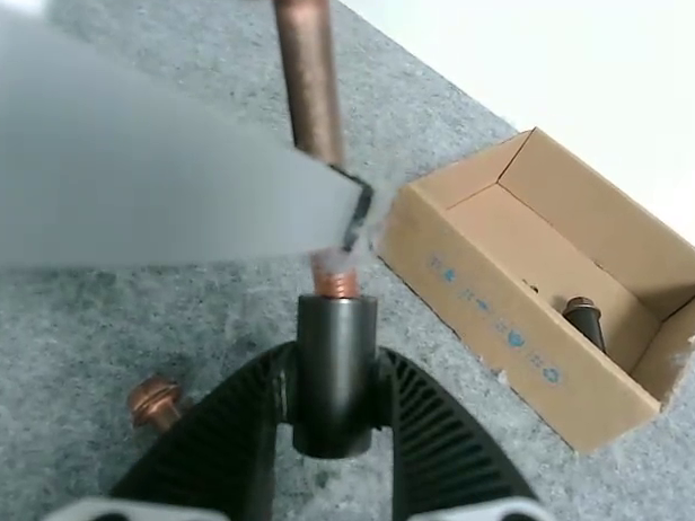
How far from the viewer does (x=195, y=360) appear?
20.7 centimetres

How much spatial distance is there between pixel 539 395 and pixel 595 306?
7.6 centimetres

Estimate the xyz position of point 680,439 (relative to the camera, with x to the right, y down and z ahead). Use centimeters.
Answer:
(17.6, 9.4, 26.4)

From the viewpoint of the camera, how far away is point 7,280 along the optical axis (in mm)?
205

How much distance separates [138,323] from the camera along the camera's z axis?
0.21 meters

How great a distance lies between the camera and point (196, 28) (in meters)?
0.38

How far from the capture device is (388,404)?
0.11 metres

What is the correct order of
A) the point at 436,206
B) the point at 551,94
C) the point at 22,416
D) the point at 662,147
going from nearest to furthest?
the point at 22,416
the point at 436,206
the point at 662,147
the point at 551,94

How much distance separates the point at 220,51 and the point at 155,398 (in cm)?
28.1

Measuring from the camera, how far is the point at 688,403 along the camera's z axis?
284 mm

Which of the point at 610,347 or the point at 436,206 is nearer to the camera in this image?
the point at 436,206

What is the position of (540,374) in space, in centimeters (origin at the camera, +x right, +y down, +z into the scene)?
(9.0, 5.3, 23.4)

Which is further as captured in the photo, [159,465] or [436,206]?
[436,206]

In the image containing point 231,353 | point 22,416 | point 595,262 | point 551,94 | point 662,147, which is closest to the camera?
point 22,416

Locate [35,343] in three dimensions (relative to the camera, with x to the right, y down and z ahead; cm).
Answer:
(-11.5, 3.1, 19.2)

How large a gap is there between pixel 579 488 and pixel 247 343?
0.16m

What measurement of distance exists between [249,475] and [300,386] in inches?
1.28

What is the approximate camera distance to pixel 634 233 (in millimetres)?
321

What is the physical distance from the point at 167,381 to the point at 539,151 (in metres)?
0.28

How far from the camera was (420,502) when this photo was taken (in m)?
0.08

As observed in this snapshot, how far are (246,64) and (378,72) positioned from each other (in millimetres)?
120

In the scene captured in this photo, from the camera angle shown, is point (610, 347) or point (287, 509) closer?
point (287, 509)

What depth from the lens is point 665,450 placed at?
0.26 meters
